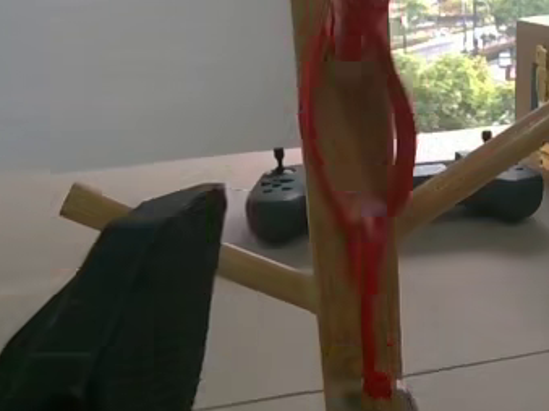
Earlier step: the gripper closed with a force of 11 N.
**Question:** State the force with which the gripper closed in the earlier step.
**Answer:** 11 N

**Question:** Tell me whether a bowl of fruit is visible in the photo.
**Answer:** No, there isn't one.

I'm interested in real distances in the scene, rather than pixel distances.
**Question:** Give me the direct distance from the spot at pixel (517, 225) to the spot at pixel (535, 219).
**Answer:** ~1.8 centimeters

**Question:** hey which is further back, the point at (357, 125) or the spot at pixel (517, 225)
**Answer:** That's the spot at pixel (517, 225).

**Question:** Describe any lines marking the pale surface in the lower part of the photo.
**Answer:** A thin dark seam runs across the pale surface, like a joint between tiles.

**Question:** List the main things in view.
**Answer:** Wooden rack, red looped cord, black gripper finger, dark controller-like device, pale surface, wall, greenery outside

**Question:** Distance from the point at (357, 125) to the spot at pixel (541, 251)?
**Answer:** About 30.5 centimeters.

